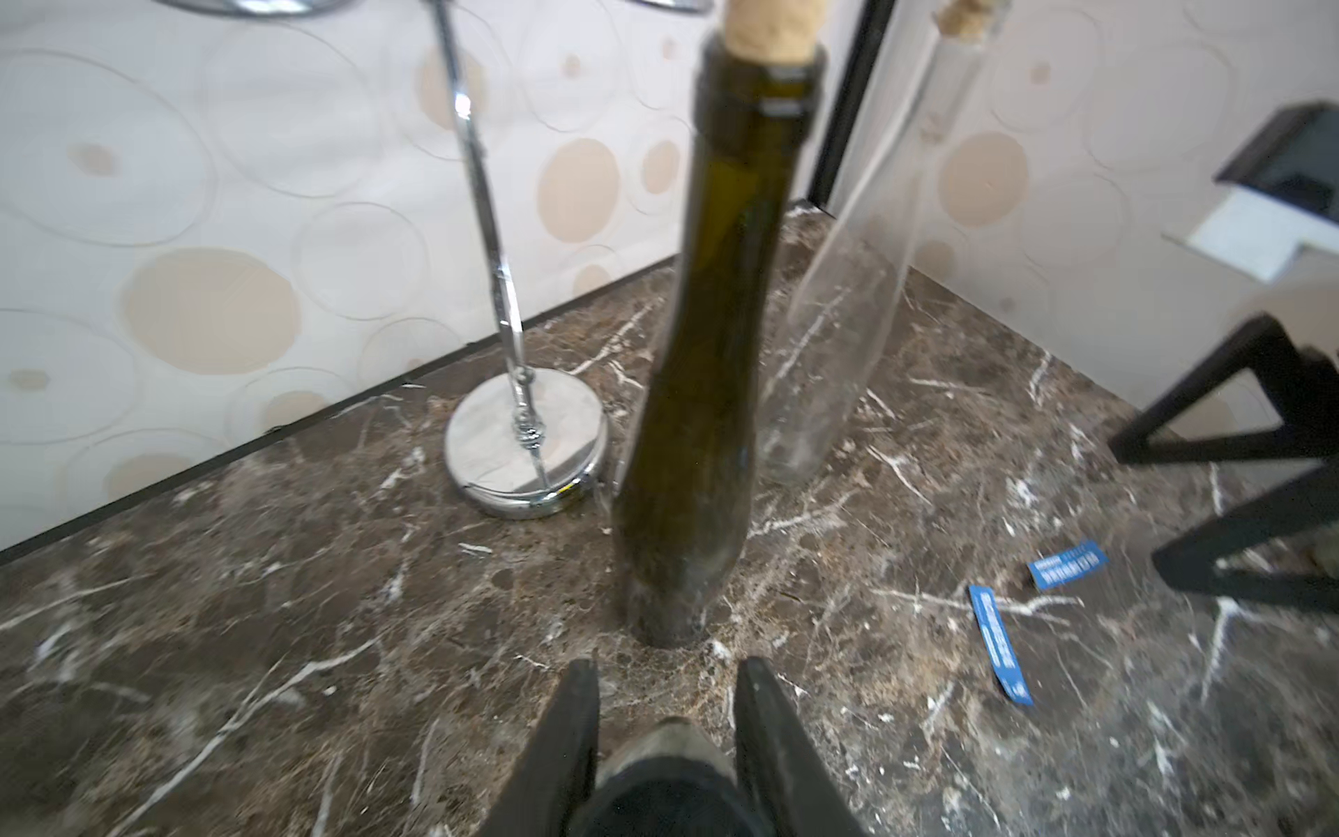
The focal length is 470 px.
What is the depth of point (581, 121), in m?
0.46
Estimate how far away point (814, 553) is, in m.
0.39
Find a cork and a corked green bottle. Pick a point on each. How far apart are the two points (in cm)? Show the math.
Cork: at (769, 30), depth ≈ 8.9 cm
Corked green bottle: at (685, 480), depth ≈ 18.8 cm
Offset in the image plane ≈ 9.4 cm
Depth offset = 18.8 − 8.9 = 9.9 cm
Total distance = √(offset in the image plane² + depth offset²) = √(9.4² + 9.9²) = 13.7 cm
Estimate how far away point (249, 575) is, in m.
0.35
